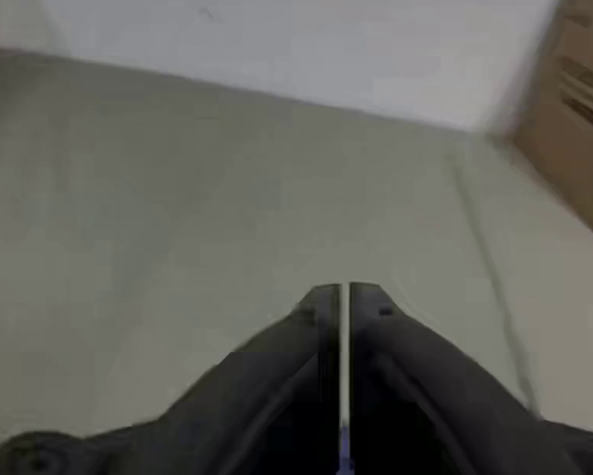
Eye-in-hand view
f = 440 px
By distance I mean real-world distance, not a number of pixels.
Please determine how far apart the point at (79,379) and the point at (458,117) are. Roughly 113.7 centimeters
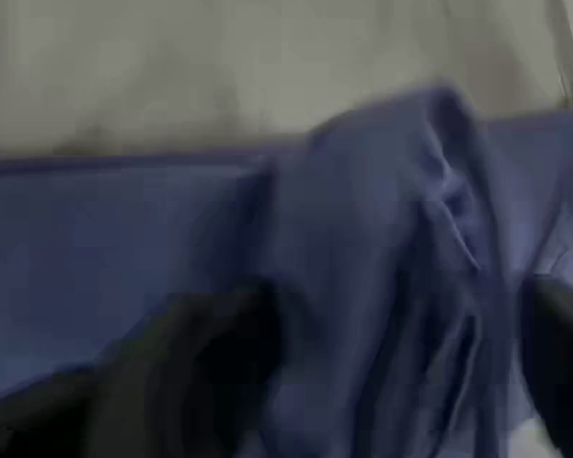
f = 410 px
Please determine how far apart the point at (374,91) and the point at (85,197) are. Roughly 13.3 centimeters
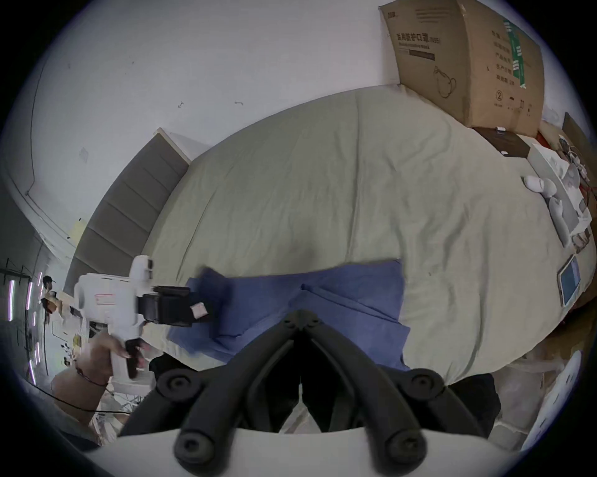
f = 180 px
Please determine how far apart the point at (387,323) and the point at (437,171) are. Roughly 32.9 centimeters
